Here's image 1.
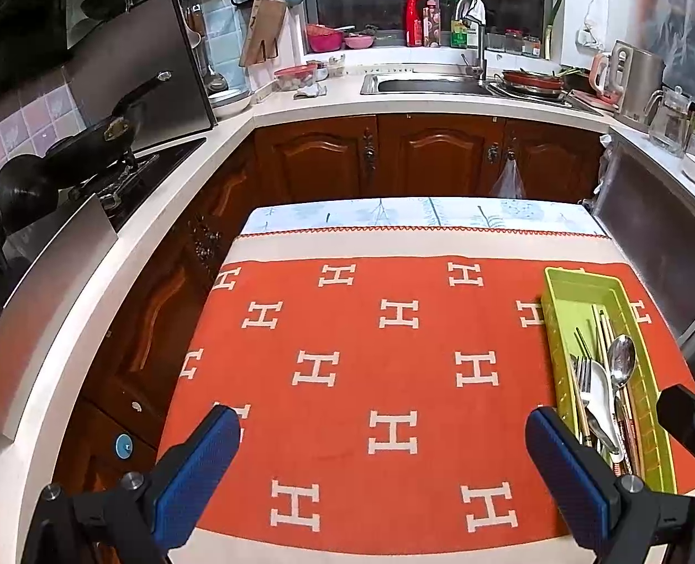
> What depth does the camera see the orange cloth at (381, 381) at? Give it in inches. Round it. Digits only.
13
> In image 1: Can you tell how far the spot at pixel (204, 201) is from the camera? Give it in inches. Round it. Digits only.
26
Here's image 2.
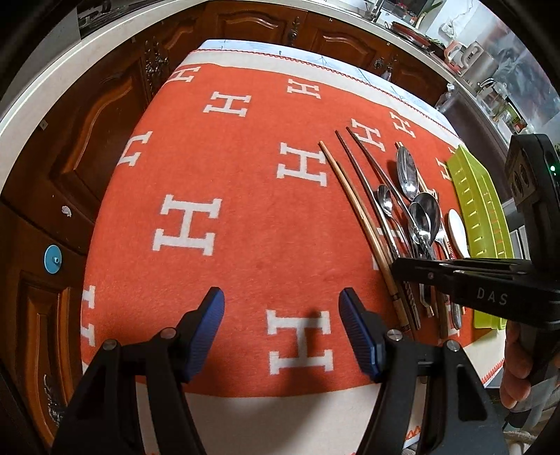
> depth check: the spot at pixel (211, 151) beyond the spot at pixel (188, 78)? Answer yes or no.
No.
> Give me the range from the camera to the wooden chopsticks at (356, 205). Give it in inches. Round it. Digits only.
7
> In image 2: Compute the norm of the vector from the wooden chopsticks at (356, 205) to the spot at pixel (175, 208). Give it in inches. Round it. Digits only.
6
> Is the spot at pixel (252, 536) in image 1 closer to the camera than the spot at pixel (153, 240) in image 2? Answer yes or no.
No.
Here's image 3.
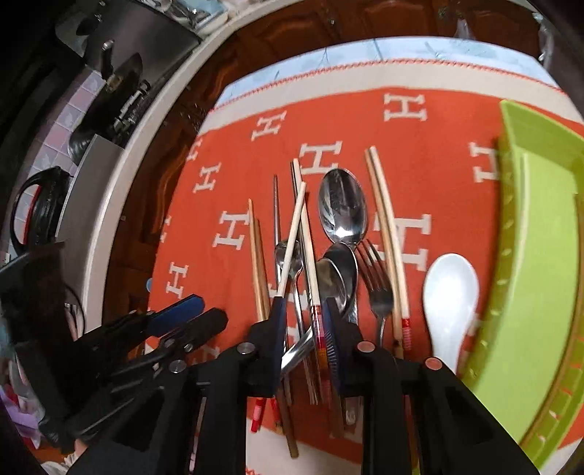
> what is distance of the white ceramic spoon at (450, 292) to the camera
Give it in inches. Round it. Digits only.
5
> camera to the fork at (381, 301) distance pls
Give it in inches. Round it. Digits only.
6
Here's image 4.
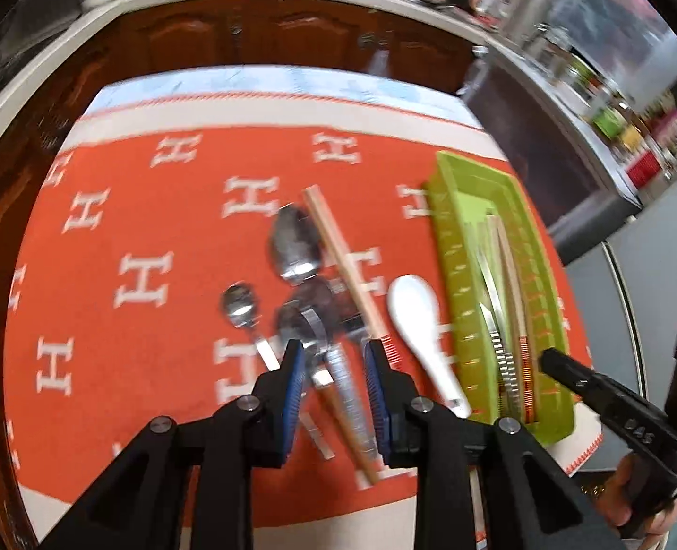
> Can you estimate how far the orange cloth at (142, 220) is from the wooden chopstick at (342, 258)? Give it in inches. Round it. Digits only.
7
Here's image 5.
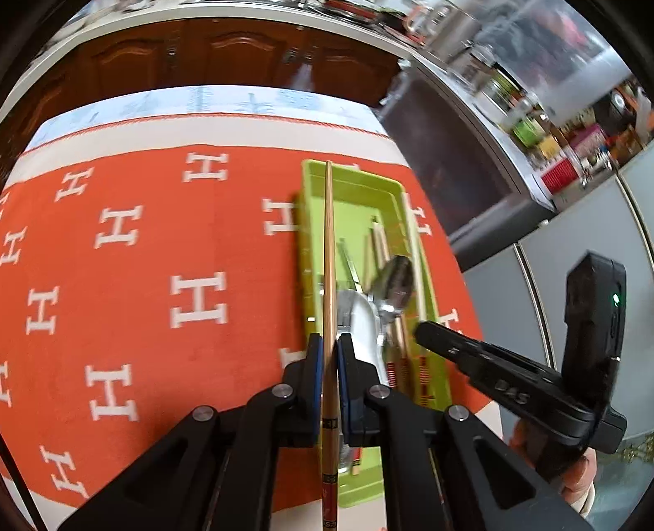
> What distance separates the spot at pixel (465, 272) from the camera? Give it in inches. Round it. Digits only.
25
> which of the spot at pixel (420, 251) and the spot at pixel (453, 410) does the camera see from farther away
spot at pixel (420, 251)
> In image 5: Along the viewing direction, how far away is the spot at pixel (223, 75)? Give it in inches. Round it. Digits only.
23
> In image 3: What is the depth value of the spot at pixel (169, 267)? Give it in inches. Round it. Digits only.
11
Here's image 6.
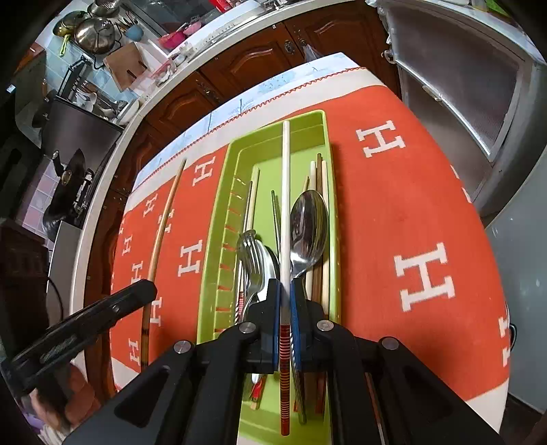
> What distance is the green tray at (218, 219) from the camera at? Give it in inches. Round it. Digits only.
8
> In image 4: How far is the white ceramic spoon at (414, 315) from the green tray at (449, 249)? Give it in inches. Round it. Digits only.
3
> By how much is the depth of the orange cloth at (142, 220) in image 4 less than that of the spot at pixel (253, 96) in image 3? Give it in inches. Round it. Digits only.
4
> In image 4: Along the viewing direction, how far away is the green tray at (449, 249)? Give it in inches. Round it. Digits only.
10
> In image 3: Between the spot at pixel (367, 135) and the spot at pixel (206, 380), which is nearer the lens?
spot at pixel (206, 380)
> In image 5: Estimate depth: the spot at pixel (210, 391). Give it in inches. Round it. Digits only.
6
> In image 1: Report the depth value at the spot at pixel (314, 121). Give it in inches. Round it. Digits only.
34
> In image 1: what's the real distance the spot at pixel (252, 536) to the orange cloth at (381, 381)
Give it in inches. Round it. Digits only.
8
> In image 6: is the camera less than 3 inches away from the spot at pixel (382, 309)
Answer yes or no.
No.
